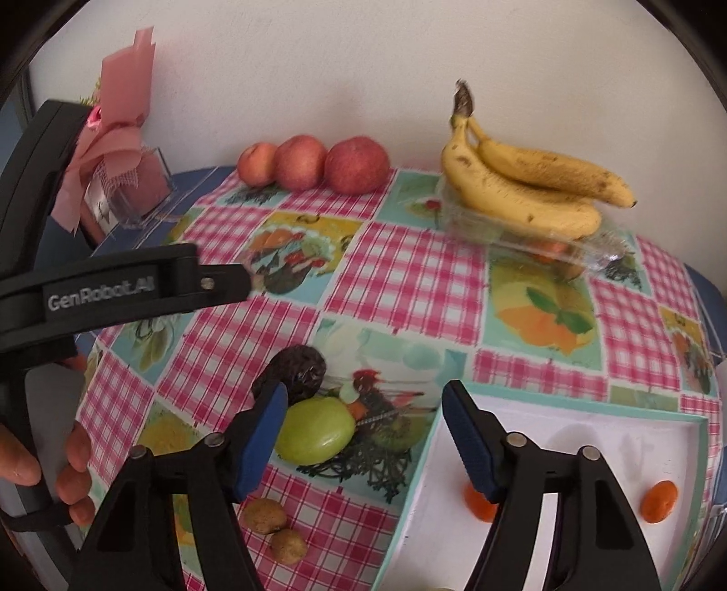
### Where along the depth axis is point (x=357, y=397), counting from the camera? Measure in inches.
approx. 7 in

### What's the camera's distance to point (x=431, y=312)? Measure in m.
approx. 0.21 m

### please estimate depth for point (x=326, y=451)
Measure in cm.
approx. 14 cm

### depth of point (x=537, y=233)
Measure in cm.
approx. 19 cm

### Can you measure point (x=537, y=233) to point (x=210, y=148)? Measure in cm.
approx. 56 cm

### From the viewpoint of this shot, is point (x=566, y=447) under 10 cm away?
no

